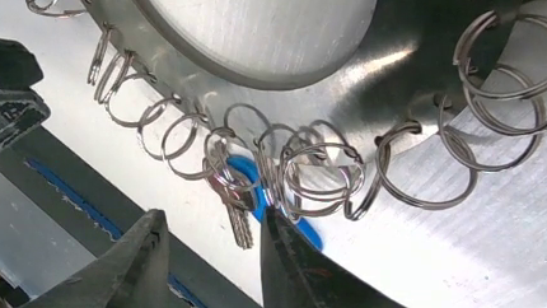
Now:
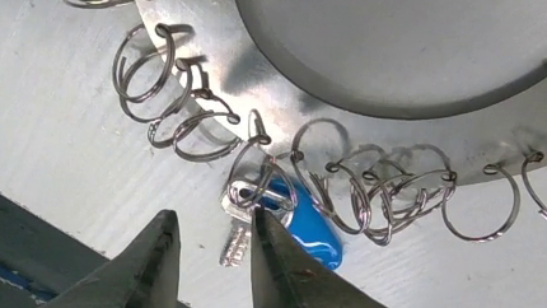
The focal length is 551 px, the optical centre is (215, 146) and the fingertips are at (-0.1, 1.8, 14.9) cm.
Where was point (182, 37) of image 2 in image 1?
[114, 35]
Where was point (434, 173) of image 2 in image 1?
[339, 150]
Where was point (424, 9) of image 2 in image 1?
out of view
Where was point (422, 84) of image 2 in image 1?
[287, 53]
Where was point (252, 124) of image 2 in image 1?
[191, 107]
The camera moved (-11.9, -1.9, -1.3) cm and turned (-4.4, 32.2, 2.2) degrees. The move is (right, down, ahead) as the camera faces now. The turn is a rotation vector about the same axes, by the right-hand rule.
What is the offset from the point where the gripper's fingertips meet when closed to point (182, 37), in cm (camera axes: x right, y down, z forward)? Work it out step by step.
Match in image 1: (114, 35)
Lens distortion: small
Without the rotation = (114, 35) rotated by (4.4, -32.2, -2.2) degrees = (-308, -45)
Shift in x = -308 - 182 = -490 px
Pixels from centre = -308 - 215 = -523 px
Depth = (focal length * move right - pixels from centre * move ahead) / shift = (551 * (-11.9) - (-523) * (-1.3)) / (-490) = (-6556.9 - 679.9) / (-490) = -7236.8 / (-490) = 14.8 cm
Right of the camera = (x - centre x) * depth / focal length = (182 - 215) * 14.8 / 551 = -0.9 cm
Down from the camera = (y - centre y) * depth / focal length = (37 - 146) * 14.8 / 551 = -2.9 cm
From the fingertips = (right, down, depth) - fingertips = (-0.9, -2.9, 14.8) - (-0.1, 1.8, 14.9) = (-0.8, -4.7, -0.1) cm
Would the fingertips close on that exact spot? no
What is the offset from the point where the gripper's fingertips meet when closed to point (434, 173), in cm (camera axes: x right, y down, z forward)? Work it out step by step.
Match in image 1: (339, 150)
Lens distortion: small
Without the rotation = (339, 150) rotated by (4.4, -32.2, -2.2) degrees = (19, 107)
Shift in x = 19 - 434 = -415 px
Pixels from centre = 19 - 215 = -196 px
Depth = (focal length * move right - pixels from centre * move ahead) / shift = (551 * (-11.9) - (-196) * (-1.3)) / (-415) = (-6556.9 - 254.8) / (-415) = -6811.7 / (-415) = 16.4 cm
Right of the camera = (x - centre x) * depth / focal length = (434 - 215) * 16.4 / 551 = 6.5 cm
Down from the camera = (y - centre y) * depth / focal length = (173 - 146) * 16.4 / 551 = 0.8 cm
From the fingertips = (right, down, depth) - fingertips = (6.5, 0.8, 16.4) - (-0.1, 1.8, 14.9) = (6.6, -1.0, 1.5) cm
Would the fingertips close on that exact spot? no
